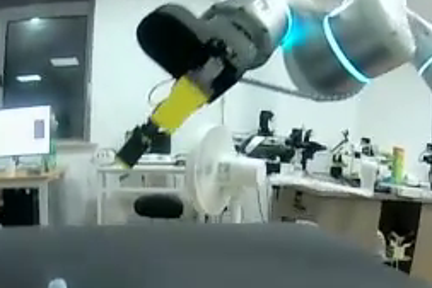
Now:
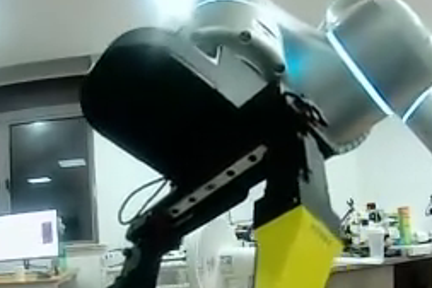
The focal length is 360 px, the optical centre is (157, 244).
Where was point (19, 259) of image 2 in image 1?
[9, 156]
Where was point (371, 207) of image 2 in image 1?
[365, 141]
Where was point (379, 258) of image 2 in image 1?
[369, 191]
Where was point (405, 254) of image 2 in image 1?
[394, 193]
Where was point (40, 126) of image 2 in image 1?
[37, 24]
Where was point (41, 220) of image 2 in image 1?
[34, 117]
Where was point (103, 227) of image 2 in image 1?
[95, 126]
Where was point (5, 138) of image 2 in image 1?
[1, 35]
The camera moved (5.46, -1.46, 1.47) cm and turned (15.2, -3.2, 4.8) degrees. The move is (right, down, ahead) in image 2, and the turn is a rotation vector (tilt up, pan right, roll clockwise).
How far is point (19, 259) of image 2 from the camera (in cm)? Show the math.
Same point in image 1: (9, 156)
Lens distortion: too large to triangulate
Estimated depth ≈ 235.1 cm
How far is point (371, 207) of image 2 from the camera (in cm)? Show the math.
Same point in image 1: (365, 141)
Lens distortion: too large to triangulate
Estimated depth ≈ 223.5 cm
